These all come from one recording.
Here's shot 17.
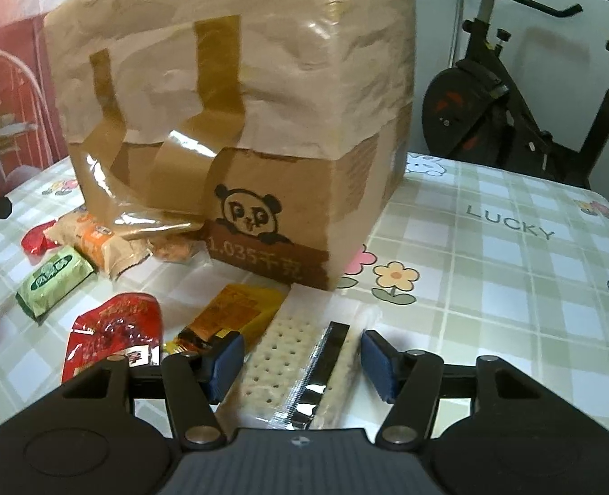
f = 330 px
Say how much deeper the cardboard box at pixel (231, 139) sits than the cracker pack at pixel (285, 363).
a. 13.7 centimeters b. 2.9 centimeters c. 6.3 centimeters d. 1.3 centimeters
b. 2.9 centimeters
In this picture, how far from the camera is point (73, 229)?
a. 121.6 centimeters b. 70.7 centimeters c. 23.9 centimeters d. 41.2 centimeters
c. 23.9 centimeters
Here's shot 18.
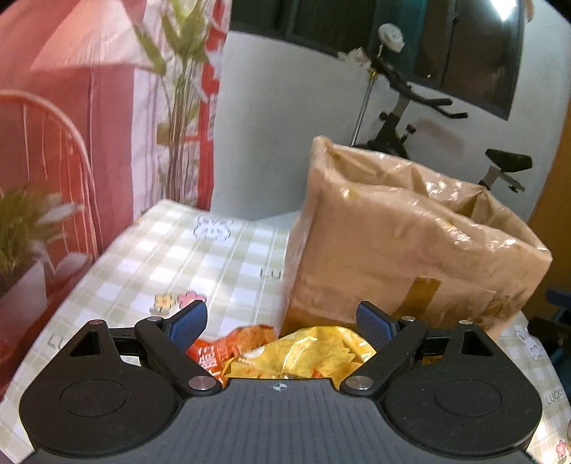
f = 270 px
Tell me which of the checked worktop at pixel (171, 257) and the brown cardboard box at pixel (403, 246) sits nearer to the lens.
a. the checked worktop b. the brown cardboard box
b. the brown cardboard box
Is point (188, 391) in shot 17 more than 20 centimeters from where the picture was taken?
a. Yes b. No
b. No
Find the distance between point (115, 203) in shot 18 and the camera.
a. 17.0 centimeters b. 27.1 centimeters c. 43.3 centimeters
c. 43.3 centimeters
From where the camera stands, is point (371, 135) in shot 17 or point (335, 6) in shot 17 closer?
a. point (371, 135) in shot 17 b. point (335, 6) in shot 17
b. point (335, 6) in shot 17
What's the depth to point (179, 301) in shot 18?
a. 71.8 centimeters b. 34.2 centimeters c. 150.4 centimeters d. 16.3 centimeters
b. 34.2 centimeters
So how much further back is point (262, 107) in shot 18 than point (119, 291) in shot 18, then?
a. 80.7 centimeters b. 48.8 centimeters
a. 80.7 centimeters
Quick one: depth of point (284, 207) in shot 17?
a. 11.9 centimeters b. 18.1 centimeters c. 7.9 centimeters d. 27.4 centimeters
b. 18.1 centimeters
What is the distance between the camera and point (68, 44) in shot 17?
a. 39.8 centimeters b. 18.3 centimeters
b. 18.3 centimeters
